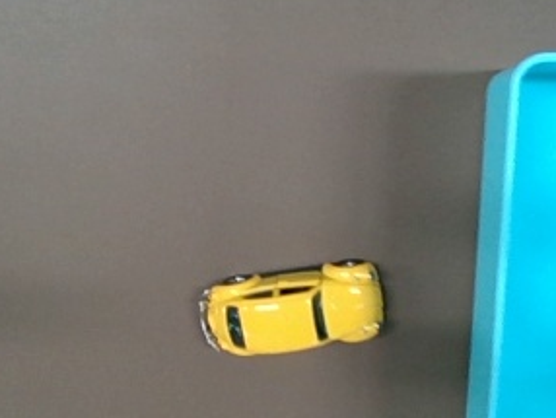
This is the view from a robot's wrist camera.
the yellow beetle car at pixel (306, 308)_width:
4.8 cm
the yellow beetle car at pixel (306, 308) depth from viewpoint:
43.2 cm
